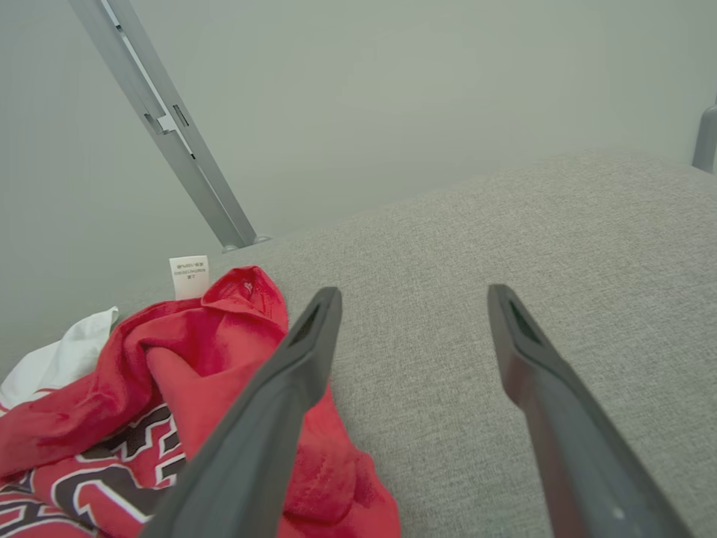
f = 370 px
Depth to the slanted metal post located at (169, 128), please. (in inches) Round it. Number only. Answer: 26
Which one is closer up, the spot at pixel (181, 237) or the spot at pixel (108, 375)? Answer: spot at pixel (108, 375)
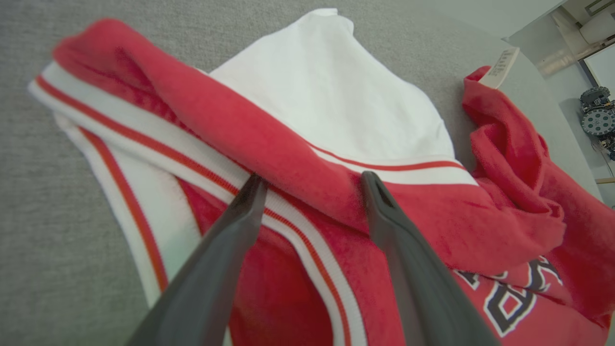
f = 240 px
Depth to the spot at pixel (538, 270), please. (in inches) Round it. Number only. Answer: 5
